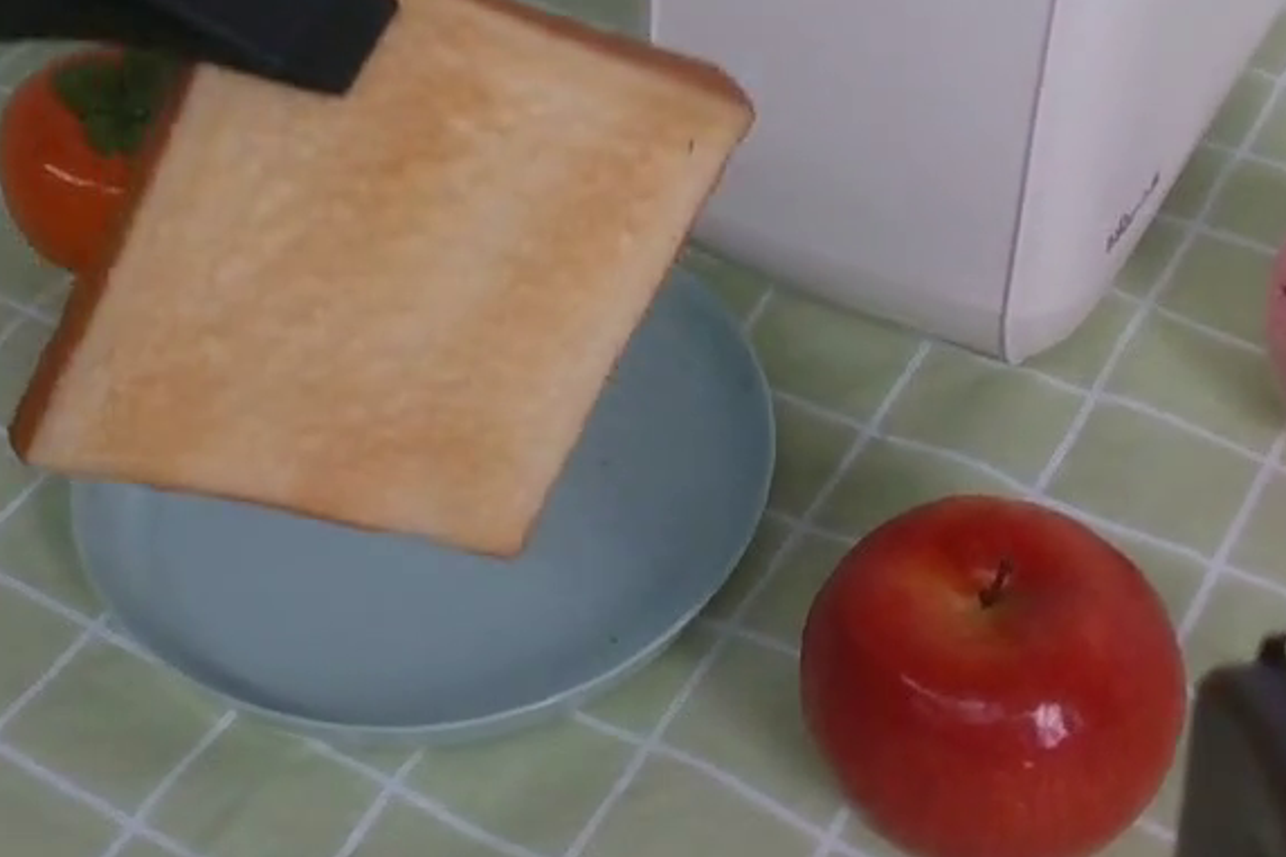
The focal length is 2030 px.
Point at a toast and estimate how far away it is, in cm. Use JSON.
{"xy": [358, 304], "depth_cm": 37.5}
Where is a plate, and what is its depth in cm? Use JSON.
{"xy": [378, 637], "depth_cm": 51.9}
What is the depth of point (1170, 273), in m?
0.59
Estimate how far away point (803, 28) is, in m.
0.49
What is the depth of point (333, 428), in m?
0.39
